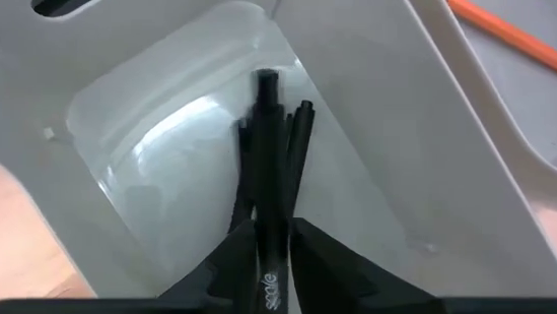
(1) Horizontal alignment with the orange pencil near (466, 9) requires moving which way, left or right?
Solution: right
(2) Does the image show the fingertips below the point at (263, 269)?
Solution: no
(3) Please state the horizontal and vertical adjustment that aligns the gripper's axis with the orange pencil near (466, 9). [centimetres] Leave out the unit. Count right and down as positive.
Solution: 11.1, -8.0
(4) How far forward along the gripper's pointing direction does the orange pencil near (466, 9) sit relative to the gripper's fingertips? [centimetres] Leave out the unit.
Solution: 9.9
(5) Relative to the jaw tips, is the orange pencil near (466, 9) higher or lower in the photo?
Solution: higher
